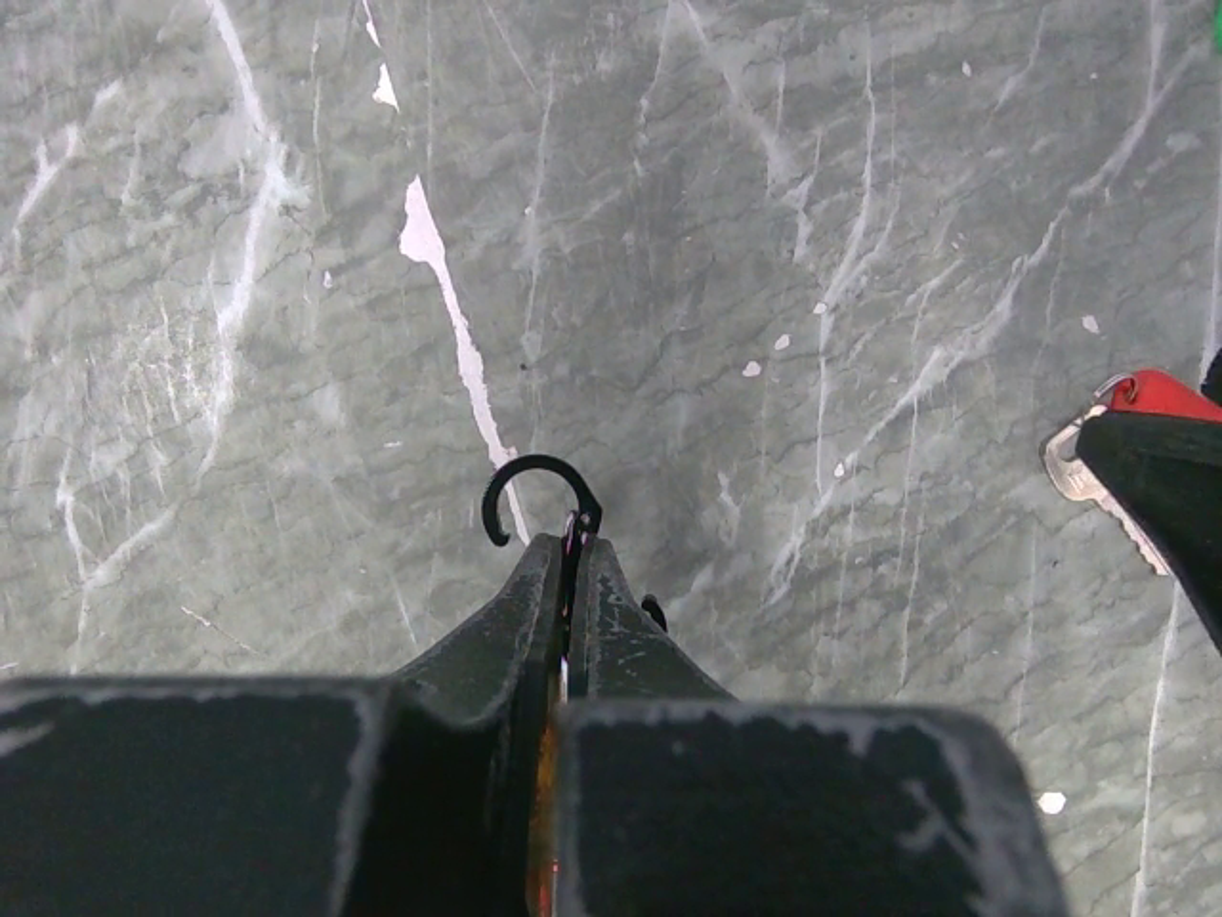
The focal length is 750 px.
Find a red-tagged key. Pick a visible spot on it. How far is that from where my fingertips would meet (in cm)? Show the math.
Where the fingertips would meet: pixel (615, 558), depth ≈ 14.9 cm
Red-tagged key: pixel (1148, 390), depth ≈ 19.8 cm
Ahead = object depth − fingertip depth = 19.8 − 14.9 = 4.9 cm
Right of the fingertips ≈ 14.3 cm
Down from the fingertips ≈ -3.8 cm
Total distance = √(ahead² + right² + down²) = √(4.9² + 14.3² + (-3.8)²) = 15.6 cm
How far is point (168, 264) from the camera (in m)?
0.187
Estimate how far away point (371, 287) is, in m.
0.190
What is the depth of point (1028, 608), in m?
0.202
